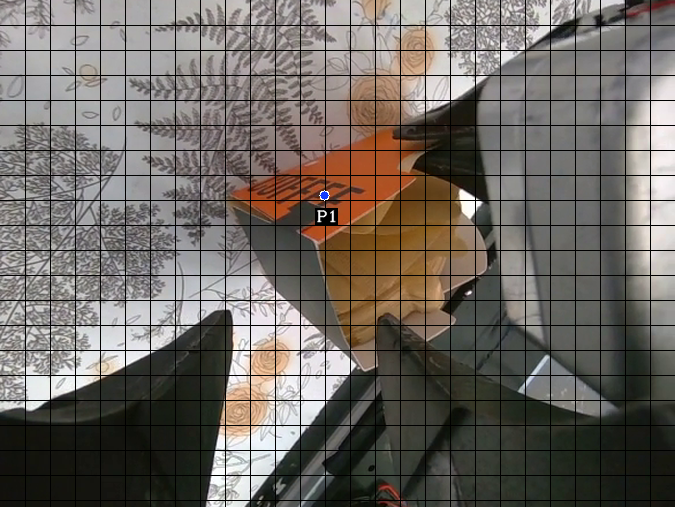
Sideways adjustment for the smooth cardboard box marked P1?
8 millimetres right
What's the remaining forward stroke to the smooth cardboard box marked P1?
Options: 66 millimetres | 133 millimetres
66 millimetres
